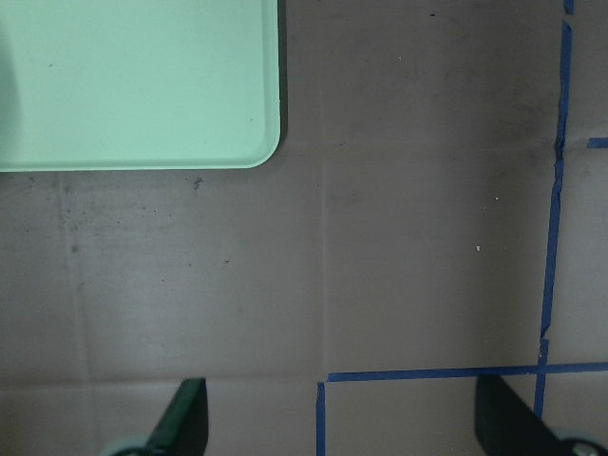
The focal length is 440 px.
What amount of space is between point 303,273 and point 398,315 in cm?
10.8

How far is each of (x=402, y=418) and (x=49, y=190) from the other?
42.7 cm

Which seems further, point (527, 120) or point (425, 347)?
point (425, 347)

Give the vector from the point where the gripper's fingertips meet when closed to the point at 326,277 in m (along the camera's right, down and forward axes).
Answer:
(0.009, -0.007, 0.285)

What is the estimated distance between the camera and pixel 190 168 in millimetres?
419

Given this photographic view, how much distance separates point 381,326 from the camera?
45.6 centimetres

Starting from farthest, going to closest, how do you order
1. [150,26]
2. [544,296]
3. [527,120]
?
1. [544,296]
2. [527,120]
3. [150,26]

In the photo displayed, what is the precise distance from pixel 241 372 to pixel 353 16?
36.6cm

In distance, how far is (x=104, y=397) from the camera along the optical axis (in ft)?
1.514

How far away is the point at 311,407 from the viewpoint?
1.539 ft

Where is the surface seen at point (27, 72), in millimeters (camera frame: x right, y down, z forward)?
(-254, -142, 401)

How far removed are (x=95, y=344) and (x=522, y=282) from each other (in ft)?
1.446

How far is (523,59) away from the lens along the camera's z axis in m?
0.414

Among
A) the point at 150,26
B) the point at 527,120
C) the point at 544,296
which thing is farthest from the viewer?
the point at 544,296

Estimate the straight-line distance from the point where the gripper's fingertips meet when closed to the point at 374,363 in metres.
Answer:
0.319

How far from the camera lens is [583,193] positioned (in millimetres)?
438

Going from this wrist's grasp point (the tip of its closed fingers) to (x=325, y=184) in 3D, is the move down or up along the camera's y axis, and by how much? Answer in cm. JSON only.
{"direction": "up", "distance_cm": 10.0}

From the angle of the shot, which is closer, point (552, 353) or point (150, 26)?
point (150, 26)

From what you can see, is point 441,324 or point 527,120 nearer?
point 527,120

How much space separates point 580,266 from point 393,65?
0.279m

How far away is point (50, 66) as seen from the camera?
400mm

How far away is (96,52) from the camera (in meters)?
0.399

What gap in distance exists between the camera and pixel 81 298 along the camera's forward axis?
44.2 cm

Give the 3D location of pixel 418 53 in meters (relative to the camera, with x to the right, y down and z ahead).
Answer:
(0.105, -0.162, 0.411)

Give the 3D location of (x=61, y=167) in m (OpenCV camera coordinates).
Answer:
(-0.231, -0.057, 0.417)

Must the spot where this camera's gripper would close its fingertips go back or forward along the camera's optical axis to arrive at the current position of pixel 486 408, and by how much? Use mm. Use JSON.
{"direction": "back", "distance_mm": 25}

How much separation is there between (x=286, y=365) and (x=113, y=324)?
7.12 inches
